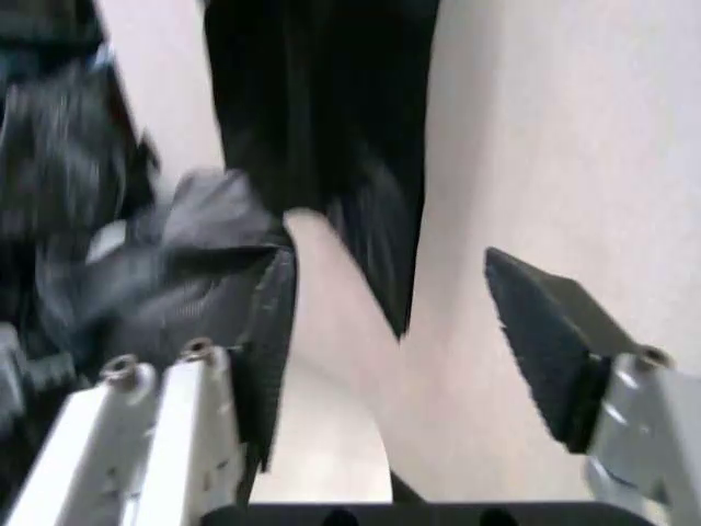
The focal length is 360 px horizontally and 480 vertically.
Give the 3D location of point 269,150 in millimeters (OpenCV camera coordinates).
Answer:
(-88, -102, 415)

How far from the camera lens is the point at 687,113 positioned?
7.96 inches

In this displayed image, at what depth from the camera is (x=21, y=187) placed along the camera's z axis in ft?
2.022

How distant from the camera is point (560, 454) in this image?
37.1cm

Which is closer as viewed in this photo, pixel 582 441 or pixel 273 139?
pixel 582 441

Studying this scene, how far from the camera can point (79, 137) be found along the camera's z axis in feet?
2.271

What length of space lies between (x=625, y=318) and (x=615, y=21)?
0.519ft

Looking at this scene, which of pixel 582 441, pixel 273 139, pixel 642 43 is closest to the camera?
pixel 582 441

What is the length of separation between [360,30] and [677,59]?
0.195m

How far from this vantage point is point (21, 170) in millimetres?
622

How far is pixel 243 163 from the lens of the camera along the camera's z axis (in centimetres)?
39.8

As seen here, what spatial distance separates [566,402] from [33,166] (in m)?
0.838

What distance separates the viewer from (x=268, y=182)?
434mm

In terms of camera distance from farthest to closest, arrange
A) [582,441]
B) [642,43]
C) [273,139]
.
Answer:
[273,139], [642,43], [582,441]

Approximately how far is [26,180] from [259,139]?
516mm

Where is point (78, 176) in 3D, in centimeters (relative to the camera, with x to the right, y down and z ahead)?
(-50.9, -13.0, 67.5)

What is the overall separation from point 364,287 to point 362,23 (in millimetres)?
260

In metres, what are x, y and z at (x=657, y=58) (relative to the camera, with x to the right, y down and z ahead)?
(0.179, -0.090, 0.202)

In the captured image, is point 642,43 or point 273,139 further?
point 273,139

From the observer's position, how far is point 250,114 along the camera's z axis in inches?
14.77

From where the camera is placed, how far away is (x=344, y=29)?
29.1cm

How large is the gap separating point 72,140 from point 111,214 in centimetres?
12.0
